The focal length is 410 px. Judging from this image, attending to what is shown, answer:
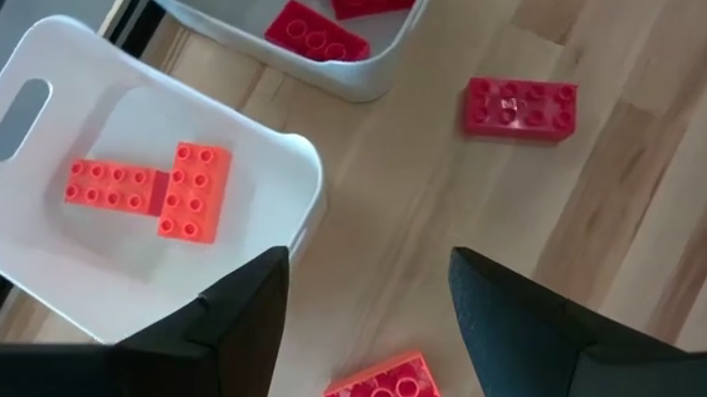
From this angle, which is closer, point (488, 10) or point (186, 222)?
point (186, 222)

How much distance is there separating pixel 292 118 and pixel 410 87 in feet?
0.274

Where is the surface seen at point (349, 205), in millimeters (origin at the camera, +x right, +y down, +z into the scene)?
(-3, 5, 272)

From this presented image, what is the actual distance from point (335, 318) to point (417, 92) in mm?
159

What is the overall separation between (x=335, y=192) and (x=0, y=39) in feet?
5.314

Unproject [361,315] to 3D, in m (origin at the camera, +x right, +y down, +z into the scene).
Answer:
(0.005, 0.076, 0.263)

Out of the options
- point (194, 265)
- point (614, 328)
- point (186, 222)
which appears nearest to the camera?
point (614, 328)

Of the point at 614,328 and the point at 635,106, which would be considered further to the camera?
the point at 635,106

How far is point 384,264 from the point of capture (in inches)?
10.43

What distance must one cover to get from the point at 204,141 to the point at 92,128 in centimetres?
8.3

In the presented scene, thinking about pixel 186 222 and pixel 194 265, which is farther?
pixel 194 265

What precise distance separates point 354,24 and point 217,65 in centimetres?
10.3

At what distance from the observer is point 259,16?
28.9cm

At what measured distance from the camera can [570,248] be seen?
0.255 metres

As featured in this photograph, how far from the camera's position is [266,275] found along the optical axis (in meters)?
0.084

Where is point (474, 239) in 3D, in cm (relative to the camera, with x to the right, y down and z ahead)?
(7.7, 2.6, 26.1)

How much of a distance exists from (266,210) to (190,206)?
0.159 feet

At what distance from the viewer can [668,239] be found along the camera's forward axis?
0.249m

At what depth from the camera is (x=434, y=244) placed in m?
0.263

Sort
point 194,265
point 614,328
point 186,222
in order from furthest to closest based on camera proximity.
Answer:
1. point 194,265
2. point 186,222
3. point 614,328

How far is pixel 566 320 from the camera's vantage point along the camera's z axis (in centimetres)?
6.9

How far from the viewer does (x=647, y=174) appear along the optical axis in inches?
10.03

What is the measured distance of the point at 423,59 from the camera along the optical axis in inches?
10.91
